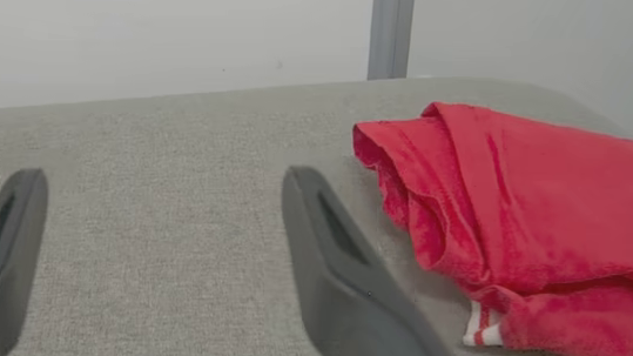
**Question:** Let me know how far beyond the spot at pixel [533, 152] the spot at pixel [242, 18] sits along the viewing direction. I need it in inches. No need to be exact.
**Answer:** 11 in

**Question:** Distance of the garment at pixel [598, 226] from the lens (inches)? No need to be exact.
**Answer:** 12 in

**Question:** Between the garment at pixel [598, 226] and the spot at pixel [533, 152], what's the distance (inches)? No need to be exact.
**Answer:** 2 in

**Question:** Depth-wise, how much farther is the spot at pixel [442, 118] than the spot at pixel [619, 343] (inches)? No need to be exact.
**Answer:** 3 in

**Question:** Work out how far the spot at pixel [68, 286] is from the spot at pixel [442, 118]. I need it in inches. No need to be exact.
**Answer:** 9 in

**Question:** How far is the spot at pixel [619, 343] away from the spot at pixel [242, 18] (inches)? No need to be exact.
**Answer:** 19 in

